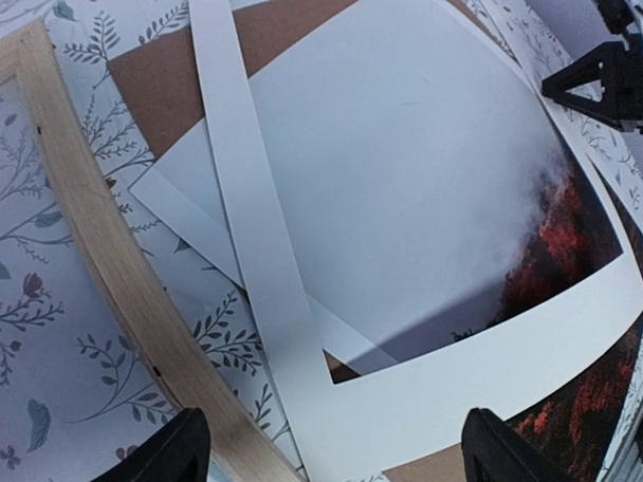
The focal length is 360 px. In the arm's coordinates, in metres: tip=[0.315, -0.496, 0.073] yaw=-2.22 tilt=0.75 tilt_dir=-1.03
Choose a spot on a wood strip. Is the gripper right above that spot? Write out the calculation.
Wood strip: at (146, 314)
Spot straight below the gripper: (287, 395)
Offset right in the picture ~ -0.060 m
Offset up in the picture ~ 0.033 m
Picture right, in the arm's axes = (cos(yaw), sin(yaw)) = (cos(-2.22), sin(-2.22)) = (-0.605, -0.797)
Picture up, in the arm's axes = (-sin(yaw), cos(yaw)) = (0.797, -0.605)
Move = offset right * picture right + offset up * picture up = -0.060 * (-0.605, -0.797) + 0.033 * (0.797, -0.605) = (0.063, 0.028) m
New position = tip + move = (0.315, -0.496) + (0.063, 0.028) = (0.378, -0.468) m
Length of the move = sqrt(0.063**2 + 0.028**2) = 0.069 m
Lined up (within 0.02 m)? 0.069 >= 0.02, so no
